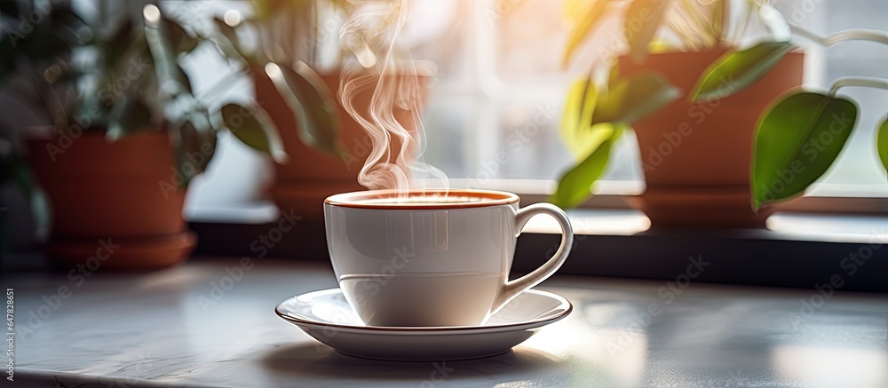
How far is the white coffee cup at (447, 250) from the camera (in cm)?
59.2
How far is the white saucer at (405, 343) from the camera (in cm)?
56.1
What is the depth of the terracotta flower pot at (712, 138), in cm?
93.9
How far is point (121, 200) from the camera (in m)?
1.022
